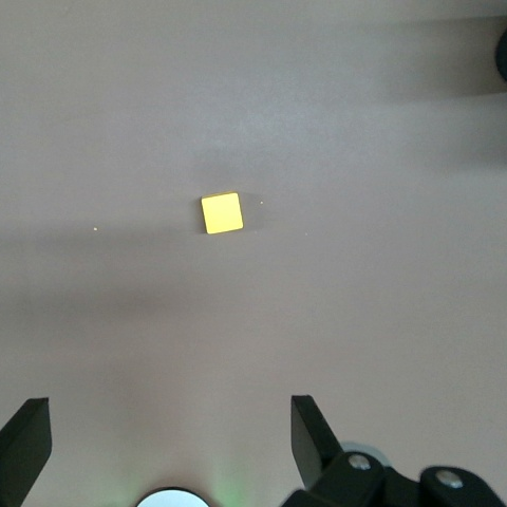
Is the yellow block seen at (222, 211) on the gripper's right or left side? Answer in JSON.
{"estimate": "right"}
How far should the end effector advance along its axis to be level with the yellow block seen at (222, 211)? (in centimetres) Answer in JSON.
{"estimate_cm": 39.9}
